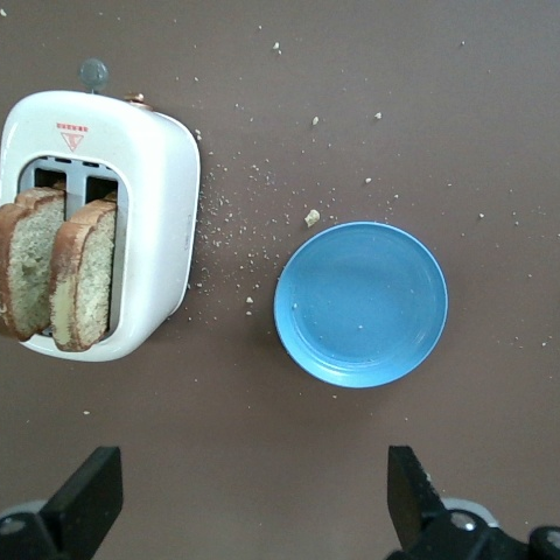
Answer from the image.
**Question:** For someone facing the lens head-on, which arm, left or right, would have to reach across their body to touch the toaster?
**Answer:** left

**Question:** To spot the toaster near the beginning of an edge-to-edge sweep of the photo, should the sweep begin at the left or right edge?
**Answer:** left

